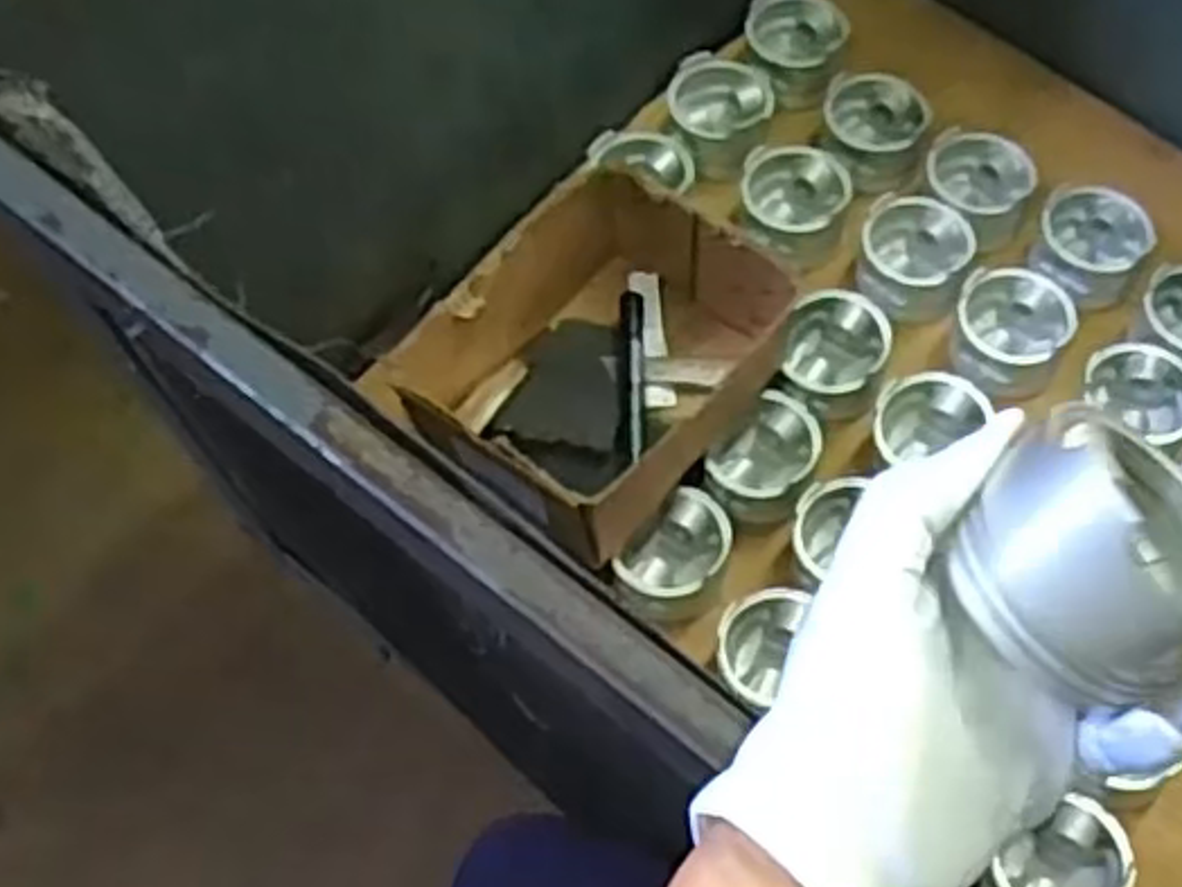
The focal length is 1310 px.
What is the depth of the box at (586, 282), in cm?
84.5
